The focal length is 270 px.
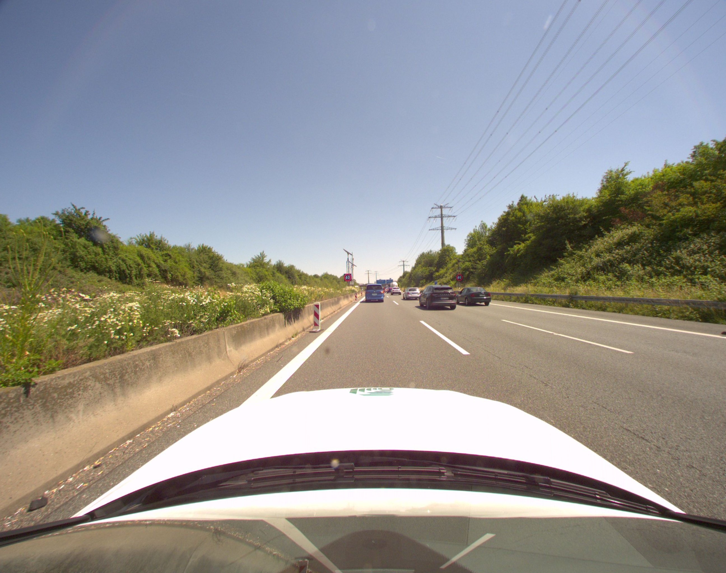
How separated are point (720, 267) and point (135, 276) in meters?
45.9

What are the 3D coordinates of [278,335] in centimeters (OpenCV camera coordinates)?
(-244, 136, 744)

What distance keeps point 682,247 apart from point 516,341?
17229 millimetres

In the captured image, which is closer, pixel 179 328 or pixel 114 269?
pixel 179 328

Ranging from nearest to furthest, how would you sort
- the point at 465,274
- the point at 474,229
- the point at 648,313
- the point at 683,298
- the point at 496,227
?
the point at 683,298 → the point at 648,313 → the point at 496,227 → the point at 465,274 → the point at 474,229

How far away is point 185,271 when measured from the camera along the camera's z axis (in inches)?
1479

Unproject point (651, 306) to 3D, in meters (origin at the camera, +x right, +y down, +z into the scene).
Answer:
(13.24, 0.98, 12.71)

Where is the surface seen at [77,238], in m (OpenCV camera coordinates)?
(-28.93, -4.56, 27.07)

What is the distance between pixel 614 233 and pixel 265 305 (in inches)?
1043

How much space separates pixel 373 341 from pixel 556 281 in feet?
76.0

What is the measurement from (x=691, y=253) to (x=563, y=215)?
1553cm

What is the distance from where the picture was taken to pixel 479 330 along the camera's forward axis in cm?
912

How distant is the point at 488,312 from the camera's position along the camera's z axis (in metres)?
14.6

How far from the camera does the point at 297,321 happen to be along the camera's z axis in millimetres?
9500

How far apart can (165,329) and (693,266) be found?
22644 millimetres

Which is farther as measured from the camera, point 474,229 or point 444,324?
point 474,229

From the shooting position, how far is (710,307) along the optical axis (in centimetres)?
1035

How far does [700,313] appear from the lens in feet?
35.0

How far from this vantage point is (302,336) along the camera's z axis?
853 cm

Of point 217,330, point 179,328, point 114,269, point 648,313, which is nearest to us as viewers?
point 179,328

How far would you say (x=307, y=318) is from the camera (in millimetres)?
10176

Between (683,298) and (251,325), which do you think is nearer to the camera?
(251,325)

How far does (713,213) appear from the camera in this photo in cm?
1558
